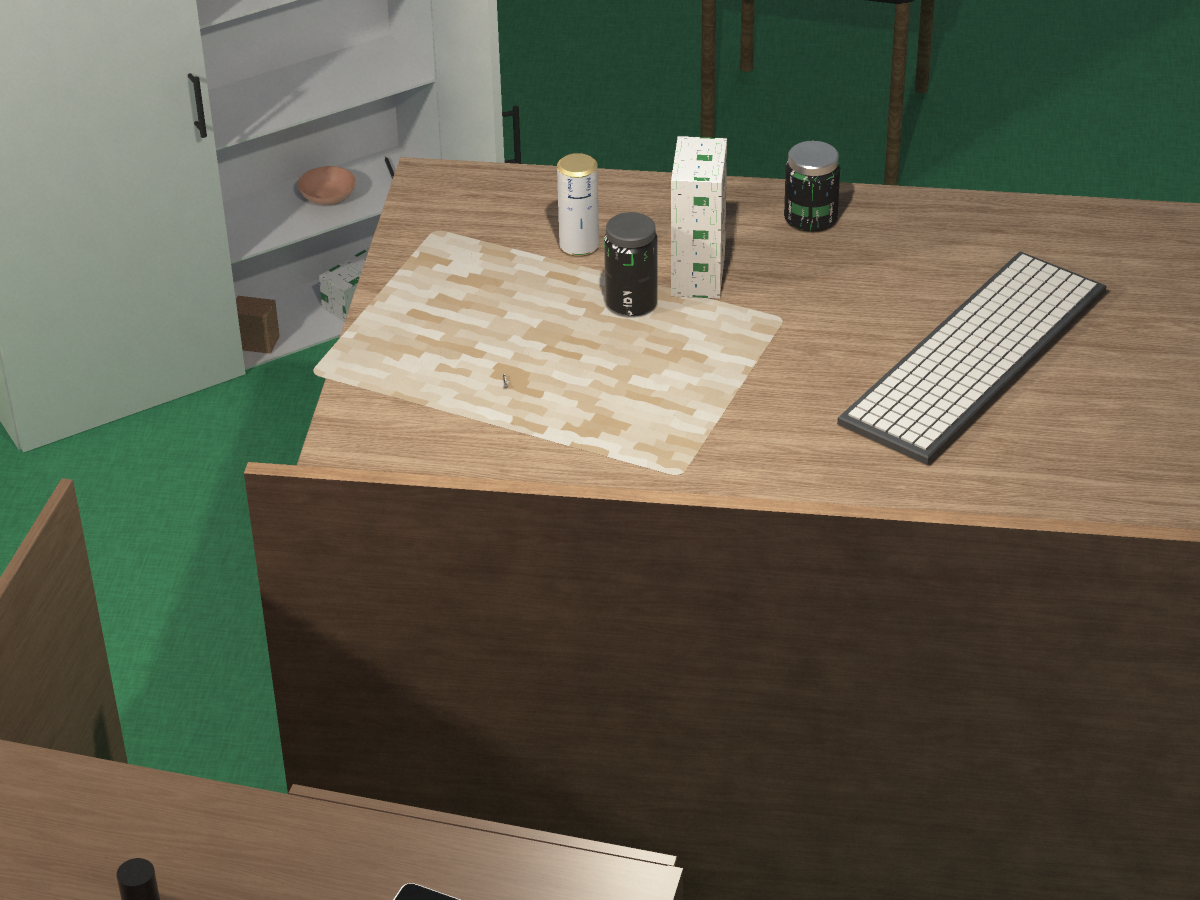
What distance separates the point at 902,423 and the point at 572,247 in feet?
1.817

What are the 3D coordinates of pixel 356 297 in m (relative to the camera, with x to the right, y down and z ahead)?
(-0.319, -0.200, 3.399)

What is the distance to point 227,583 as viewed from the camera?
4.366m

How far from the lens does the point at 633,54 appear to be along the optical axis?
5.646 metres

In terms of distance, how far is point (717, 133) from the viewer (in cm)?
540.0

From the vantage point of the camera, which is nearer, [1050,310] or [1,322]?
[1050,310]

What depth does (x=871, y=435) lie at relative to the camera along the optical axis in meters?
3.152

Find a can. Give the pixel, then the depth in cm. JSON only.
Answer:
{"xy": [578, 204], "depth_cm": 340.4}

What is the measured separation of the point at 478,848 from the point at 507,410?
0.820 metres

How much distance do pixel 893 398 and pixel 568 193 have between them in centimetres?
52.7

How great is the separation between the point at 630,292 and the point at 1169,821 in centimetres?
93.8

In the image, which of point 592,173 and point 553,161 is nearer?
point 592,173

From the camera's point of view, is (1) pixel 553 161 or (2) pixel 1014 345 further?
(1) pixel 553 161

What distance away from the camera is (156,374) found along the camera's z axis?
4.691 metres

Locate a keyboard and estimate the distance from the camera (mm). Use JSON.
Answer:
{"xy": [971, 357], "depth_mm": 3253}

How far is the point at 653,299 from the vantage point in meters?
3.353

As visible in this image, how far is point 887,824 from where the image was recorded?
10.374ft

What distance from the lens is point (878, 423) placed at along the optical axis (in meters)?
3.156

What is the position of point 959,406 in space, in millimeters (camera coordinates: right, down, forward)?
(441, -53, 3182)
